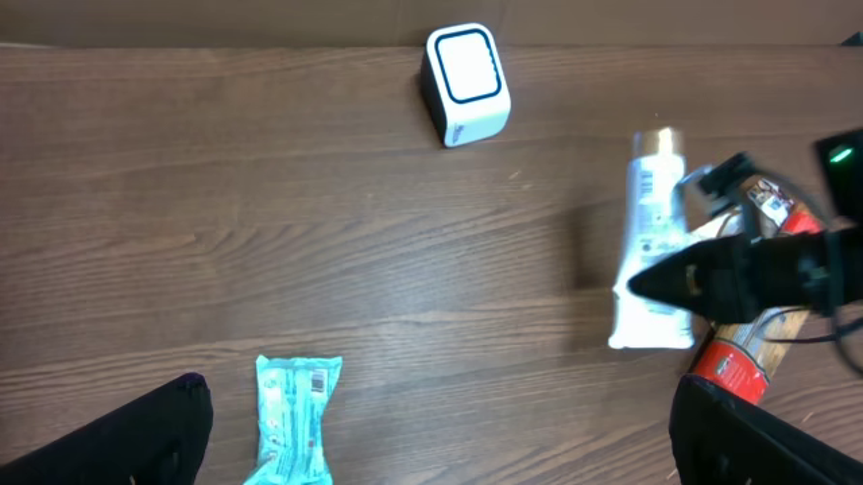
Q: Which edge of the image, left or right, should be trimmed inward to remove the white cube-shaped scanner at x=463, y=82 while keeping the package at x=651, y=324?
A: left
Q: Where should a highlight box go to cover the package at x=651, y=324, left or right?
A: right
